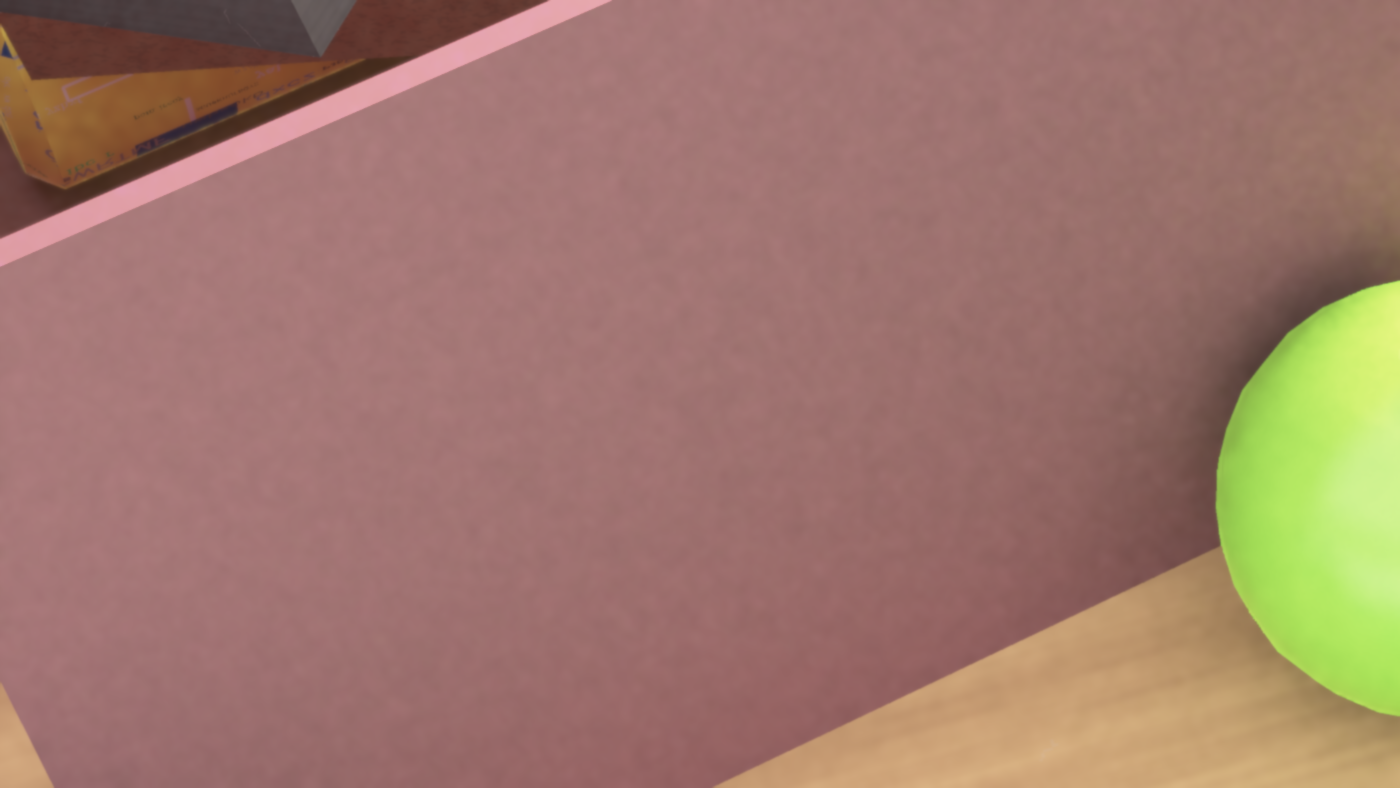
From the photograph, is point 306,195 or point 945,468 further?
point 945,468

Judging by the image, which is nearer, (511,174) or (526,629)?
(511,174)

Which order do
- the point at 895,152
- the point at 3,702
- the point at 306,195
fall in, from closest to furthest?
1. the point at 306,195
2. the point at 895,152
3. the point at 3,702

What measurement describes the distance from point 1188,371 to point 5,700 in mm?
229

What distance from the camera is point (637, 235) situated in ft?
1.842

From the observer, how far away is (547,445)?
1.905ft

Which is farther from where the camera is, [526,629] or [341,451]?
[526,629]

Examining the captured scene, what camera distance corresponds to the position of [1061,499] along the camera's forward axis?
63.9 centimetres

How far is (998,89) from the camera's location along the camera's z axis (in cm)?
57.3

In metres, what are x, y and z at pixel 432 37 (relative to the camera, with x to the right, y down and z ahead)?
(-0.051, -0.068, 0.715)

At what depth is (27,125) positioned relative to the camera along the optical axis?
2.439 ft

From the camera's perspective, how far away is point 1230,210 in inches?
24.07

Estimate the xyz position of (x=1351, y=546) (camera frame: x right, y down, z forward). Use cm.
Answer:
(10.3, 2.4, 58.7)

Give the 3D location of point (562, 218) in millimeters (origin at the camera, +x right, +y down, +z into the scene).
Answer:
(-20, -26, 553)

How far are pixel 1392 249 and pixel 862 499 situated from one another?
0.333ft

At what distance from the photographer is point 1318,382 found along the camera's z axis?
0.598 metres

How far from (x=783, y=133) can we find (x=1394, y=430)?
11.0 centimetres

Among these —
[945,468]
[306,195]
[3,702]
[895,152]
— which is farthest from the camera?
[3,702]

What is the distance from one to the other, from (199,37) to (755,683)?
144mm

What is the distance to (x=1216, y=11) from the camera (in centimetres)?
58.2

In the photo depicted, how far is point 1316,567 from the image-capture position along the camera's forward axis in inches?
23.31

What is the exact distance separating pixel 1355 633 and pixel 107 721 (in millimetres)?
197

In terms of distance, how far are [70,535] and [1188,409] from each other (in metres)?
0.197
